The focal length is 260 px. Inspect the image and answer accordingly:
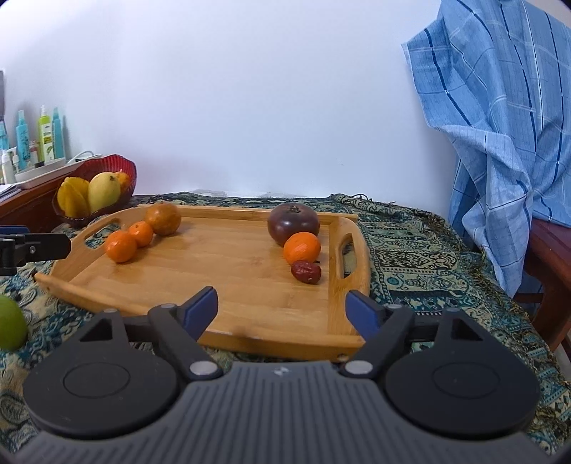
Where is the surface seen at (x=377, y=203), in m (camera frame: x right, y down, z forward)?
(0.191, -0.046, 0.505)

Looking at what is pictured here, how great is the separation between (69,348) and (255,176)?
617 mm

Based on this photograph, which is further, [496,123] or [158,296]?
[496,123]

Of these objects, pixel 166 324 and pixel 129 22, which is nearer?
pixel 166 324

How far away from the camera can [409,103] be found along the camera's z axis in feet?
1.735

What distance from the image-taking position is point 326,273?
27.5 centimetres

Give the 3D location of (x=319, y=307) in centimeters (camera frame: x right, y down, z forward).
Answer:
(3.3, 7.1, 22.6)

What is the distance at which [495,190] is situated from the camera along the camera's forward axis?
33.2cm

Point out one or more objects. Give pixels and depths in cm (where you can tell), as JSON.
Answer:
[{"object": "patterned cloth", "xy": [410, 257], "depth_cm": 31.9}, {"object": "green fruit", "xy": [11, 327]}]

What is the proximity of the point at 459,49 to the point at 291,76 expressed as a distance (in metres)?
0.409

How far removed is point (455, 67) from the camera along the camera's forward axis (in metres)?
0.434

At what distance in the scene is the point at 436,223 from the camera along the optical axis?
1.445 ft

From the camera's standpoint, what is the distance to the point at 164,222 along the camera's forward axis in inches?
13.39

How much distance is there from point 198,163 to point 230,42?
0.323 m

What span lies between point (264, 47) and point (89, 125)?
0.589 meters

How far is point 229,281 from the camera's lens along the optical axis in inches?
10.41

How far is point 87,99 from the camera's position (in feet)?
1.981
